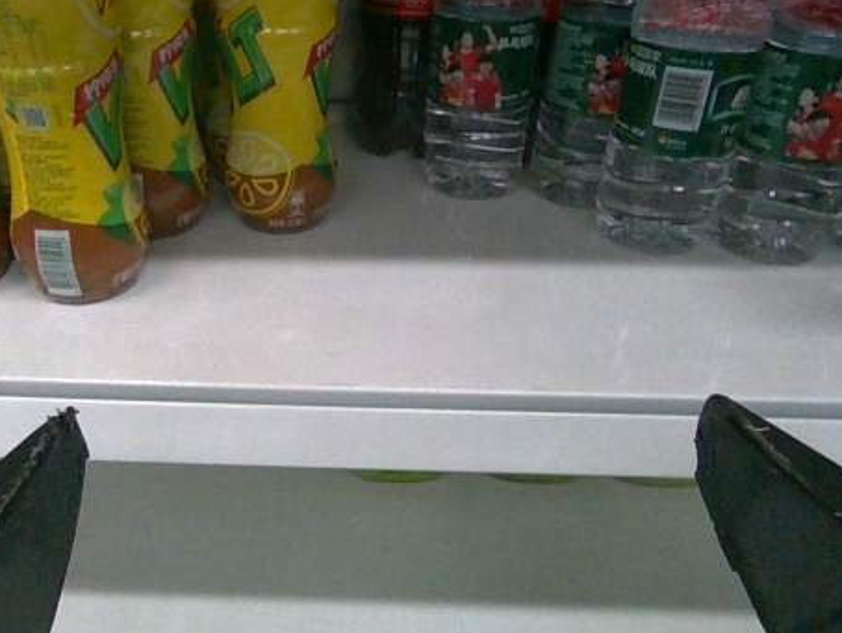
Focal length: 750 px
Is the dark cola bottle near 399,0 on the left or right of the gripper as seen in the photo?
Pretty sure it's right.
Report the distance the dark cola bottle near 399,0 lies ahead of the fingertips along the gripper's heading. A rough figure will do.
Around 43 centimetres to go.
